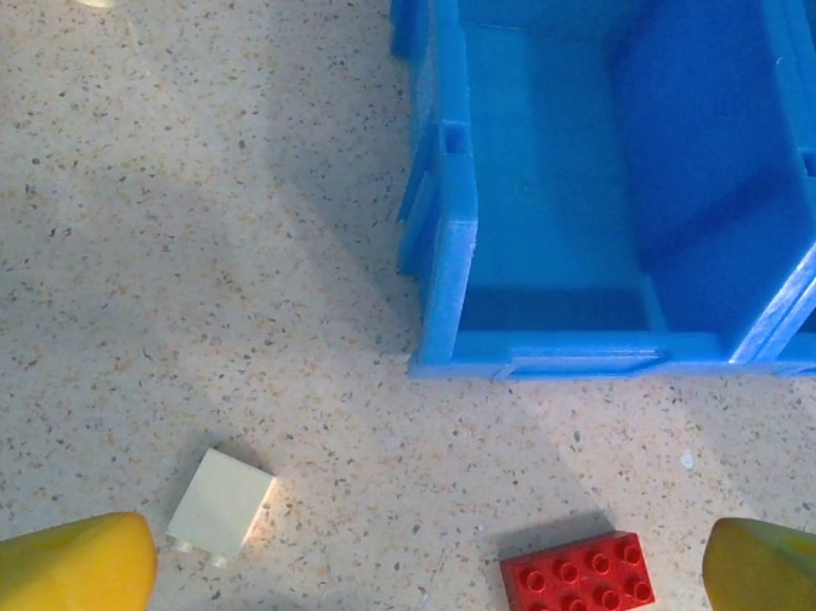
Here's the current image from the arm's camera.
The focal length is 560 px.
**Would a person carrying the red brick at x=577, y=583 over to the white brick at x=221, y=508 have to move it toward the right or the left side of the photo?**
Left.

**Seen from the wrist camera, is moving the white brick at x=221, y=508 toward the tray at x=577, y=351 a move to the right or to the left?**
Right.

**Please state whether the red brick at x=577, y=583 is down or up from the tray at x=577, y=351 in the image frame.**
Down.

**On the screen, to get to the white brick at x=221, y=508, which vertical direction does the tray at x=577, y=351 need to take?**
Down.

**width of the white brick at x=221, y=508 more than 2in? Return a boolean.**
False

